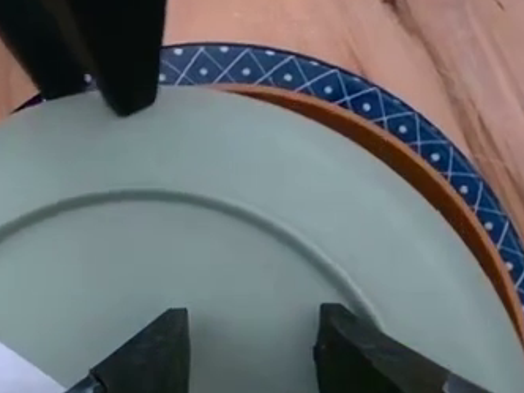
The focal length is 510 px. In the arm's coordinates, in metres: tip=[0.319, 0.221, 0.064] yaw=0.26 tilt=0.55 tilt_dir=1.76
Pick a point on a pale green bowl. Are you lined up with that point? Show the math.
Pale green bowl: at (164, 229)
Going straight down, the gripper lands at: (264, 325)
Offset right in the picture ≈ -0.021 m
Offset up in the picture ≈ 0.020 m
Picture right, in the arm's axes = (cos(yaw), sin(yaw)) = (cos(0.26), sin(0.26)) = (0.966, 0.257)
Picture up, in the arm's axes = (-sin(yaw), cos(yaw)) = (-0.257, 0.966)
Move = offset right × picture right + offset up × picture up = -0.021 × (0.966, 0.257) + 0.020 × (-0.257, 0.966) = (-0.025, 0.014) m
New position = tip + move = (0.319, 0.221) + (-0.025, 0.014) = (0.294, 0.235) m
Length of the move = √((-0.025)² + 0.014²) = 0.029 m
Lined up (within 0.02 m)? 0.029 ≥ 0.02, so no
